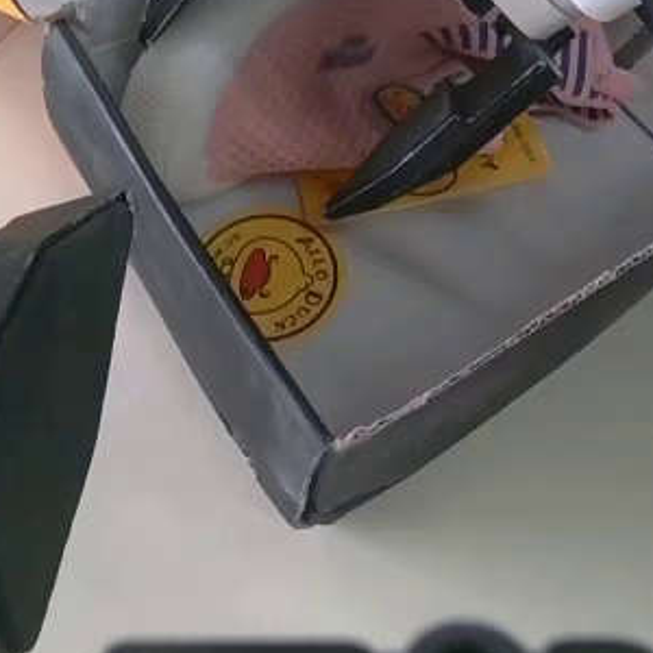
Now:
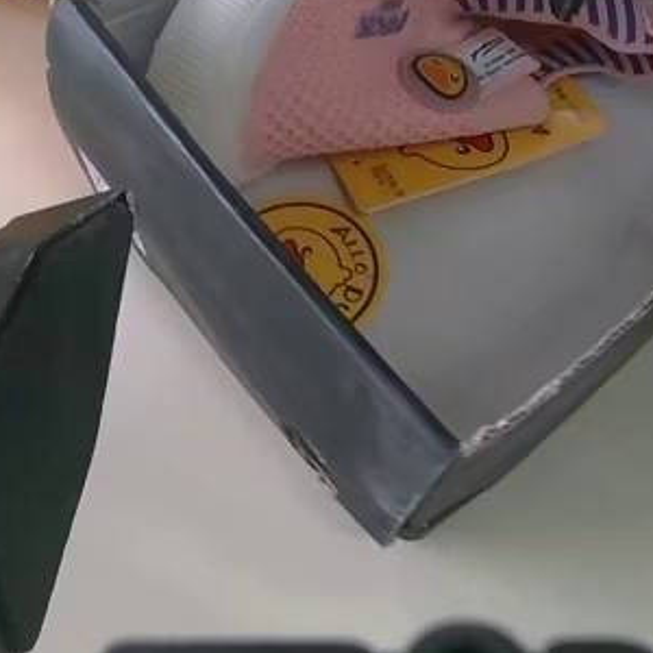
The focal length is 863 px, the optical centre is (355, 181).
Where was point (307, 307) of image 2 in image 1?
moved
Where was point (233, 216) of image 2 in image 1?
moved
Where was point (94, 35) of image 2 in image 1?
moved
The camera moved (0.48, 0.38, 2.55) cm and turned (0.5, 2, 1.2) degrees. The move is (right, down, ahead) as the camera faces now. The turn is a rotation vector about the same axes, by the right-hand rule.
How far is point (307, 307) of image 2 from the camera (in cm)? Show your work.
Match in image 1: it moved, so can't triangulate
Estimated depth ≈ 13.5 cm
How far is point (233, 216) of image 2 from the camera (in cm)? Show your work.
Match in image 1: it moved, so can't triangulate
Estimated depth ≈ 14.2 cm
